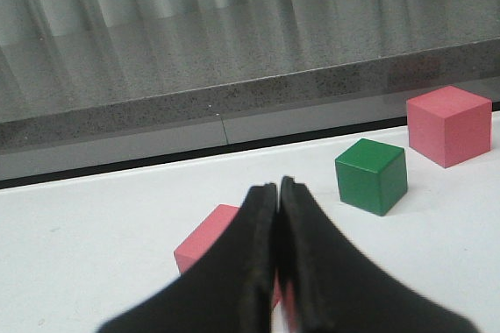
(1) Please work out how wide the green cube seen at (x=370, y=169) is.
(1) 2 centimetres
(2) 1 centimetre
(3) 4 centimetres
(4) 7 centimetres
Solution: (4)
(2) What's the range from the camera to the pink cube seen at (x=448, y=118)?
(1) 15 centimetres
(2) 25 centimetres
(3) 9 centimetres
(4) 43 centimetres
Solution: (4)
